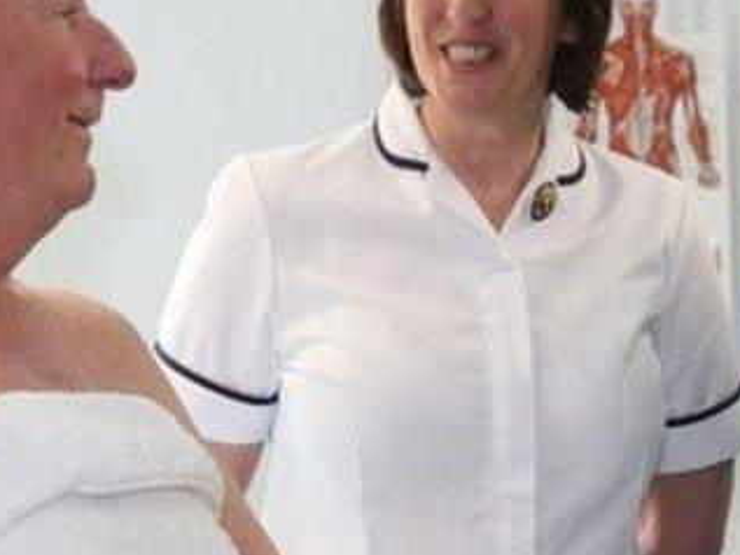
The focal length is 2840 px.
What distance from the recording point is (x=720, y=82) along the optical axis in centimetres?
401

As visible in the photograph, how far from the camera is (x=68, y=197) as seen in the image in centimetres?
187

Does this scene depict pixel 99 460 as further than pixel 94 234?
No

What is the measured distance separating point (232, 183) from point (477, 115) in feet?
0.79

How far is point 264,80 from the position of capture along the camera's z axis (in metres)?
3.97

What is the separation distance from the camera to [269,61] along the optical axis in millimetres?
3969

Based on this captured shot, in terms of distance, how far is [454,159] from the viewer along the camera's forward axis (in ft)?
8.65

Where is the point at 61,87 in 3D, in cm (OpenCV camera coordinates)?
(-20, -12, 185)

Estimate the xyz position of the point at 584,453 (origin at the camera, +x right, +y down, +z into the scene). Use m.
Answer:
(0.19, 0.16, 2.55)

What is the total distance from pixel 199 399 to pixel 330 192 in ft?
0.74

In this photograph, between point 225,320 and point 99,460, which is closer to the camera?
point 99,460

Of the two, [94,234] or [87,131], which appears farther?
[94,234]

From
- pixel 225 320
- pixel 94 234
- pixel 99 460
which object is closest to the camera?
pixel 99 460

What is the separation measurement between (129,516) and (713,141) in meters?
2.35

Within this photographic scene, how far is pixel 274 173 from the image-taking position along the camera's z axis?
8.73 ft

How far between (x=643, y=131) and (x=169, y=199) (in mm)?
666

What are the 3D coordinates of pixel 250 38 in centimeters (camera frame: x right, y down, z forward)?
(-16, -33, 397)

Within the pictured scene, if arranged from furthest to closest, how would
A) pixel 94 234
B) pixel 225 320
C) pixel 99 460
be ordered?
pixel 94 234 → pixel 225 320 → pixel 99 460

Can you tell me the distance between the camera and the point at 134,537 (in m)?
1.74

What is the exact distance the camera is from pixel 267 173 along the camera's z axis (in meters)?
2.66

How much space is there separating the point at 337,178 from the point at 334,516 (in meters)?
0.32

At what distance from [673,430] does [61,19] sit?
1.06 m

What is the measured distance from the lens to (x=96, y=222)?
3954mm
